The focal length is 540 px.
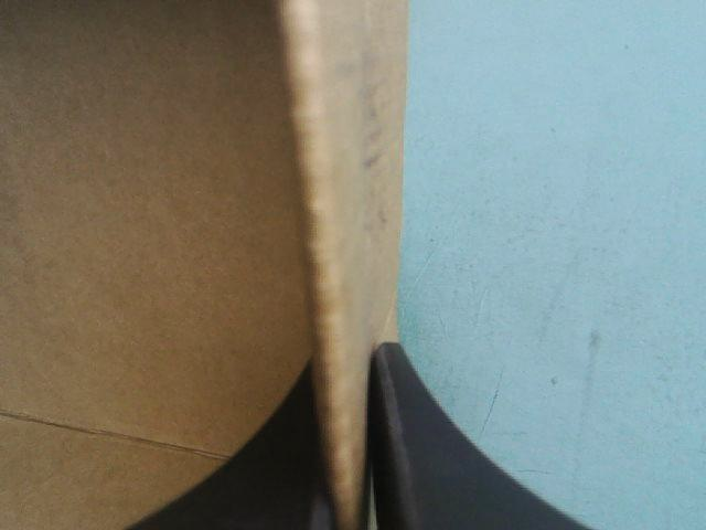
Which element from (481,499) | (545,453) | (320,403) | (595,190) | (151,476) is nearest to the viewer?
(481,499)

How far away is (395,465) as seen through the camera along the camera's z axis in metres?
0.07

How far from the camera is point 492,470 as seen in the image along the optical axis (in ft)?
0.24

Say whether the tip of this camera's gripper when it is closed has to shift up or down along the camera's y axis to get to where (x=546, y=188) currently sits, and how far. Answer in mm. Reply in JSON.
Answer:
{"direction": "up", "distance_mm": 68}

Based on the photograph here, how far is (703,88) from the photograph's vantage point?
1.290 feet

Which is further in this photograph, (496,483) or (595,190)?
(595,190)

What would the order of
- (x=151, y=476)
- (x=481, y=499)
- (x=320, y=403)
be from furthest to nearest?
(x=151, y=476)
(x=320, y=403)
(x=481, y=499)

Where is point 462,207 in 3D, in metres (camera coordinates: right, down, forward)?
(0.078, -0.022, 0.379)

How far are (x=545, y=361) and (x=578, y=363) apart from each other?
0.02 meters

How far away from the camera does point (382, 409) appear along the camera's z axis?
9.2cm

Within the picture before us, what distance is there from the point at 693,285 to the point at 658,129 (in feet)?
0.36

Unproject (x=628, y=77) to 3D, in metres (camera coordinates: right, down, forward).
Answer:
(0.200, -0.117, 0.398)

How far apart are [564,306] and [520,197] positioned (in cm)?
7.9

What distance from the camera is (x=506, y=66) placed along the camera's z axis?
0.41m

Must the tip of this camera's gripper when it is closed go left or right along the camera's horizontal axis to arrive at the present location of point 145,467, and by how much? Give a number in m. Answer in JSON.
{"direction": "left", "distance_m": 0.077}

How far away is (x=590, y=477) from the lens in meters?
0.33

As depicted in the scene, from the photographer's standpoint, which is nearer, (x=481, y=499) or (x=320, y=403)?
(x=481, y=499)

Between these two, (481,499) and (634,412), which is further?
(634,412)

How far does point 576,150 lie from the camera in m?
0.39

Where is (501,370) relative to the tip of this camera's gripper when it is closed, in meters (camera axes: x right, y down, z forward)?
(0.094, 0.051, 0.227)

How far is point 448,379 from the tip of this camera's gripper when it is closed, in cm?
24.1

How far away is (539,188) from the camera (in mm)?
380

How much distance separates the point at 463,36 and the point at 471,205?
0.13 m

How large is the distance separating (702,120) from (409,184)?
210 millimetres

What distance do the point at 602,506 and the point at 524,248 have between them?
0.16m

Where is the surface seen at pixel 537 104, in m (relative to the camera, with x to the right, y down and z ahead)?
(0.135, -0.098, 0.396)

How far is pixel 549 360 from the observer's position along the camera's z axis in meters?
0.35
